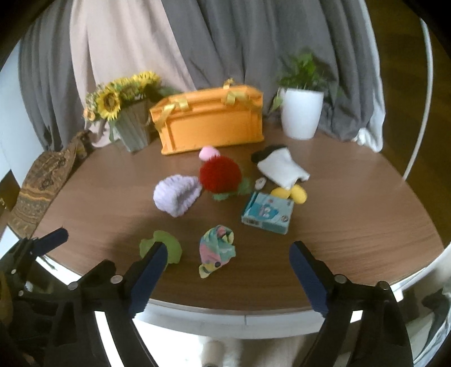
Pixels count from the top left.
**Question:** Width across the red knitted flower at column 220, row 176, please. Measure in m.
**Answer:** 0.073 m

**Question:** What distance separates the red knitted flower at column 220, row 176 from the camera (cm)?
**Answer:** 28.8 cm

